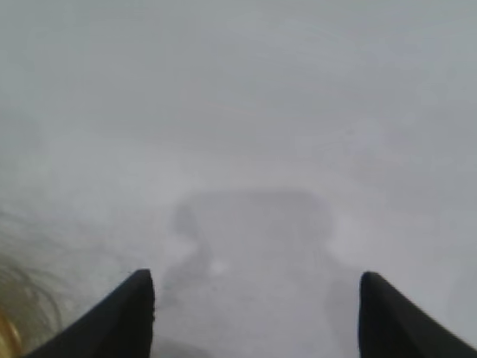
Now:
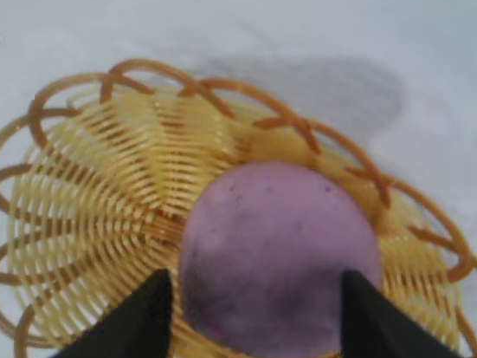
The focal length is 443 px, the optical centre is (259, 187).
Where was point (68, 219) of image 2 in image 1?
out of view
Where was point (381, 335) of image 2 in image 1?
on the gripper
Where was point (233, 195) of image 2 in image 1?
out of view
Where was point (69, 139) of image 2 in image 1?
out of view
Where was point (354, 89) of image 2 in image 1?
out of view
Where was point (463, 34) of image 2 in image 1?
[24, 164]
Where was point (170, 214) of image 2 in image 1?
out of view
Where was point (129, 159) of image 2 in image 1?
out of view
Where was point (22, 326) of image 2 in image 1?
out of view
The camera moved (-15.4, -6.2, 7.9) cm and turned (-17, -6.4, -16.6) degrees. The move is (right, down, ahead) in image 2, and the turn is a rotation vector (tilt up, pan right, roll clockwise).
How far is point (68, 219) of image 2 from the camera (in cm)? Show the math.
Match in image 1: out of view, so can't triangulate
Estimated depth ≈ 14.7 cm
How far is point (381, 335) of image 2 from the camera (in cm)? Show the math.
Match in image 1: it moves with the camera, so can't triangulate
Estimated depth ≈ 9.1 cm
